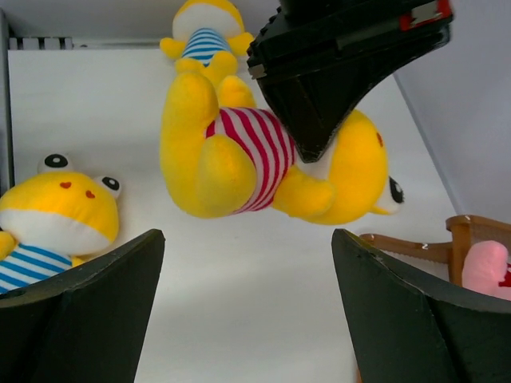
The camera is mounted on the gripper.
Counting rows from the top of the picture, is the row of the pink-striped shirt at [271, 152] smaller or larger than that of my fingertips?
The row number is smaller for the pink-striped shirt at [271, 152].

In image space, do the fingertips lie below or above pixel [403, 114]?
In the picture, the fingertips are below pixel [403, 114].

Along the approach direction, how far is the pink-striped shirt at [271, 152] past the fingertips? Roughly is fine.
Around 7 cm to go.

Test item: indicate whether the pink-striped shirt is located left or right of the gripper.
Right, no doubt.

